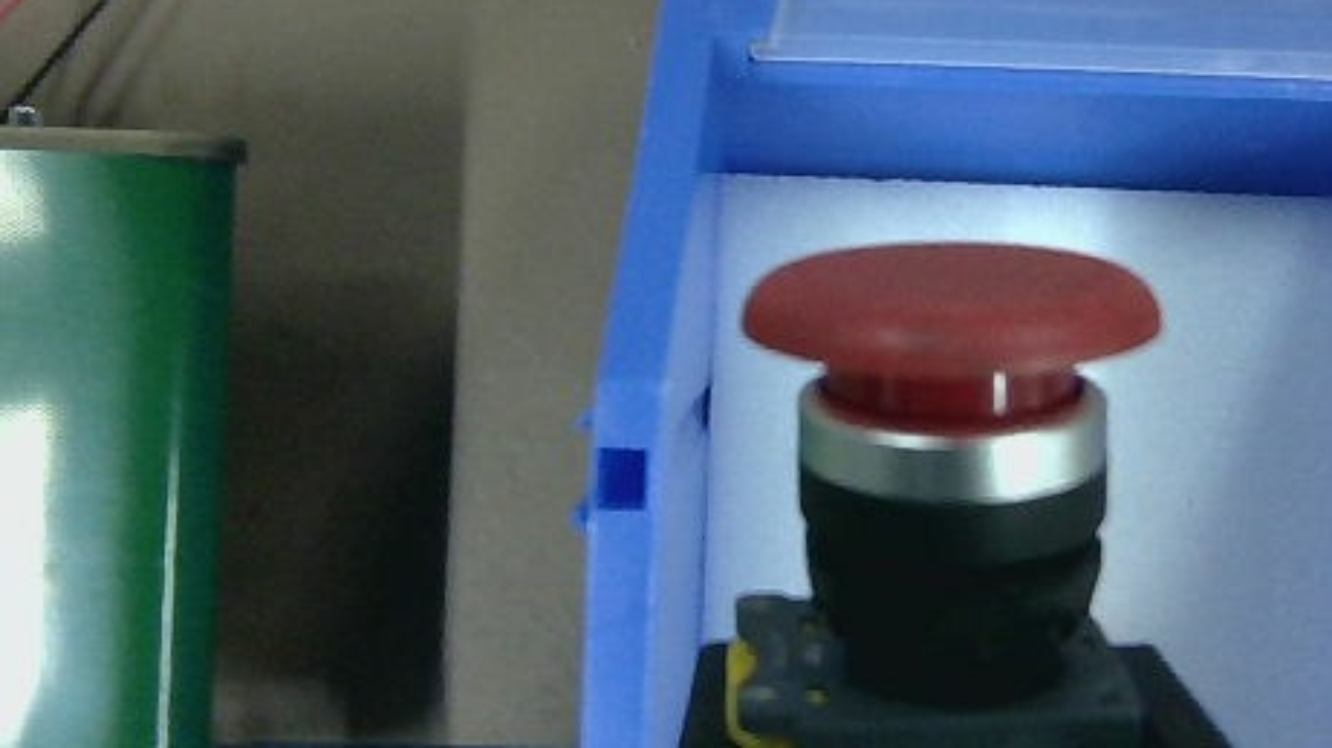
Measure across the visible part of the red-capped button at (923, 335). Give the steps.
Actual span ≈ 4.4 cm
Edge pixels: (749, 335), (1157, 335)
Span in pixels = 1157 - 749 = 408 px
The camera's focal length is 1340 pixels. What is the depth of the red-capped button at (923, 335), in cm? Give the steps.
Depth = focal length * actual span / span in pixels = 1340 * 4.4 / 408 = 14.5 cm
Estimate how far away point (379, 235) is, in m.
0.362
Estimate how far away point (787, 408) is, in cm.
33.4
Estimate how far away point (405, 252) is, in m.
0.362
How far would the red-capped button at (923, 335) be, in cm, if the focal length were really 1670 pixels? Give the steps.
Depth = focal length * actual span / span in pixels = 1670 * 4.4 / 408 = 18.0 cm
